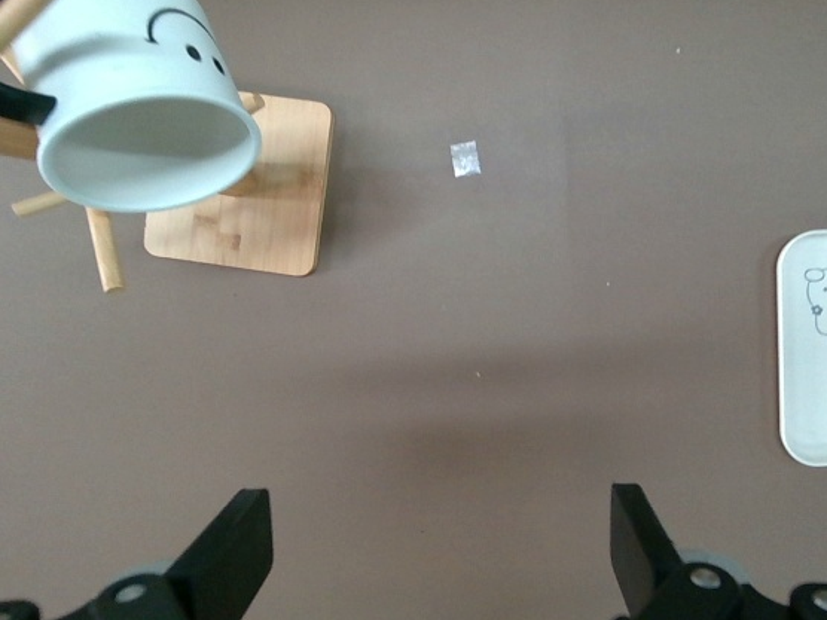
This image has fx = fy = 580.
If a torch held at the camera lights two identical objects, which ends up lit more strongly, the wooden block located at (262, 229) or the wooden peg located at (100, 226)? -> the wooden peg
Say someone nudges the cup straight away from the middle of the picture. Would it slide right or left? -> left
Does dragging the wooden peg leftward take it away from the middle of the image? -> yes
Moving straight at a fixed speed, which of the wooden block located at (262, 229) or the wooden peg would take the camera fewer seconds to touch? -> the wooden peg
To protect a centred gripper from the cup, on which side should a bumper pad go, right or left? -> left
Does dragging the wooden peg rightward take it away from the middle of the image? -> no
